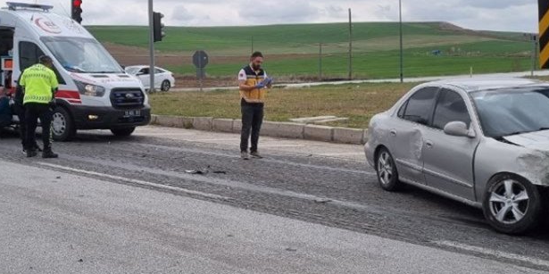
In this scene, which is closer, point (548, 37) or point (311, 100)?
point (548, 37)

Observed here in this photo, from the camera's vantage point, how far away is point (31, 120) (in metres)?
13.4

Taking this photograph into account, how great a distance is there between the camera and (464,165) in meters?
8.37

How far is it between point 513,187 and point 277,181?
12.9ft

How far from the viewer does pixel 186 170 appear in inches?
471

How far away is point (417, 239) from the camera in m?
7.47

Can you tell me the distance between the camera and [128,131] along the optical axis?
1671 cm

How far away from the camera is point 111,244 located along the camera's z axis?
7119mm

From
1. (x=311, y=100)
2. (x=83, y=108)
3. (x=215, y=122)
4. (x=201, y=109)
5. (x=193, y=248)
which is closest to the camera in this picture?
(x=193, y=248)

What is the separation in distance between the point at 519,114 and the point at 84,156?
7497 mm

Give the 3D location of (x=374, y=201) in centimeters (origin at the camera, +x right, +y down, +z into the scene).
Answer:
(112, 72, 947)

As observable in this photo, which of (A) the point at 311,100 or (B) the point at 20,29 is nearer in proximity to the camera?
(B) the point at 20,29

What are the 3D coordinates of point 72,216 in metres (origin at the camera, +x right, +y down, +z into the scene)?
(-2.05, 0.81, 8.36)

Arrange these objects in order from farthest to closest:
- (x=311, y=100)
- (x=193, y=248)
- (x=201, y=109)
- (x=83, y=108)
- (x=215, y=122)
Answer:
(x=311, y=100), (x=201, y=109), (x=215, y=122), (x=83, y=108), (x=193, y=248)

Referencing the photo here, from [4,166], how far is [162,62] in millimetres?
64742

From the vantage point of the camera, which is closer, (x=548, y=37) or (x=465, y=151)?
(x=465, y=151)

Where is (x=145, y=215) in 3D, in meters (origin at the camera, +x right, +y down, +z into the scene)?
(-1.32, 0.80, 8.42)

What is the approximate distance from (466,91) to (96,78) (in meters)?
8.49

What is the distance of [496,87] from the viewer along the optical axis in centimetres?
899

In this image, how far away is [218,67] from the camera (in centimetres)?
7173

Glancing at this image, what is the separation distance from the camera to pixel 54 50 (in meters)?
15.7

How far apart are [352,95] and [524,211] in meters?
23.8

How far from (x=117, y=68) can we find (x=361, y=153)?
5465 millimetres
